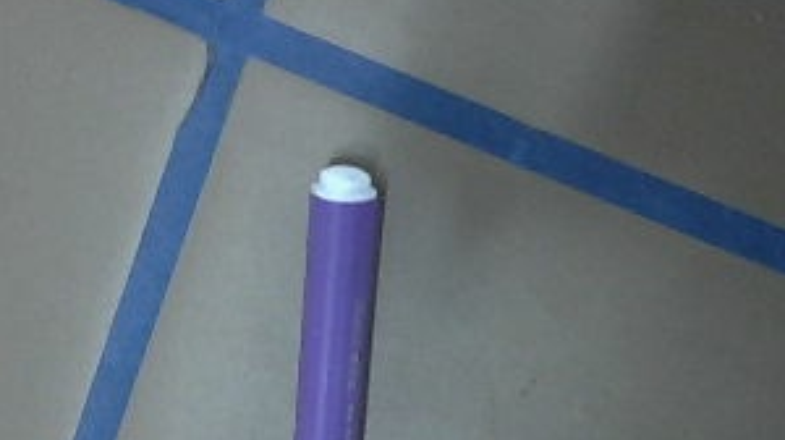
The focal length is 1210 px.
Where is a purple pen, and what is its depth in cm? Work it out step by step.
Pixel: (344, 210)
Edges: (296, 431), (361, 435)
Apparent size = √((361 - 296)² + (435 - 431)²) = 65 px
Physical size ≈ 1.6 cm
Depth = focal length × physical size / apparent size = 1210 × 1.6 / 65 = 29.8 cm
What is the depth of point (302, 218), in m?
0.29
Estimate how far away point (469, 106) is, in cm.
27.9
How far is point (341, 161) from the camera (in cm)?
28.4
